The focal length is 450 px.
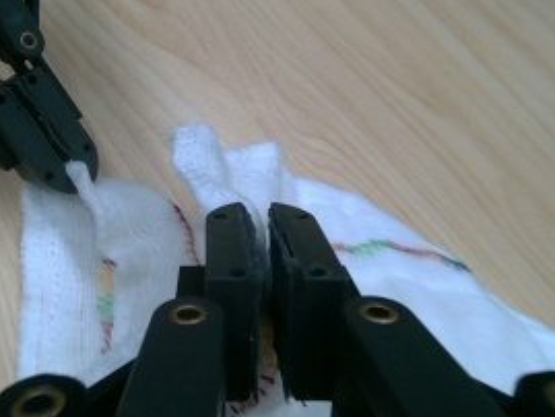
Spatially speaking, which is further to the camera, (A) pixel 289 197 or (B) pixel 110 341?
(A) pixel 289 197

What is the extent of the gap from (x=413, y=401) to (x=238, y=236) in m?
0.048

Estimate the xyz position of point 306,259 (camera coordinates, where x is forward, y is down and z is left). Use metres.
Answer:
(0.085, 0.009, -0.005)

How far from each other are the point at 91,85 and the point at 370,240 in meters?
0.134

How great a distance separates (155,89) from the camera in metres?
0.193

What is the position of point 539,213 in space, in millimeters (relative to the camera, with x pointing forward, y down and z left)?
(226, 2, -121)

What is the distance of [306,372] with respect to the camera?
82 mm

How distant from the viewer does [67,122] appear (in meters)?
0.139

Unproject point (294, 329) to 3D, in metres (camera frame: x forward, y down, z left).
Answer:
(0.081, 0.021, -0.003)

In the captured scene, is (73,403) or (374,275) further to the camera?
(374,275)

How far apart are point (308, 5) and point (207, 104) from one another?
0.325 ft

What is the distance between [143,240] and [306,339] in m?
0.078

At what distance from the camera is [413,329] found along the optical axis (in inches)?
2.72

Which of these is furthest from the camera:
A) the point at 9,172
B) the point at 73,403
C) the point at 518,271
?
the point at 518,271

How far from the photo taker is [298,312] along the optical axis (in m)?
0.080

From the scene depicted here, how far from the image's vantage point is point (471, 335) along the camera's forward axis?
175 mm

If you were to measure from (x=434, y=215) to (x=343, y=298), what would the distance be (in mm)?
139

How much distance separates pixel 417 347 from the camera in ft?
0.213

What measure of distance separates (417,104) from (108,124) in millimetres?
154

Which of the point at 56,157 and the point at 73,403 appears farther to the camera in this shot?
the point at 56,157

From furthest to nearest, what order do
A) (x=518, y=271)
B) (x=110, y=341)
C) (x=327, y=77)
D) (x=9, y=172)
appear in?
(x=327, y=77)
(x=518, y=271)
(x=9, y=172)
(x=110, y=341)

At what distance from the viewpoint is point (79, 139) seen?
14.2 centimetres

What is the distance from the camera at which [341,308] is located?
8.0 centimetres
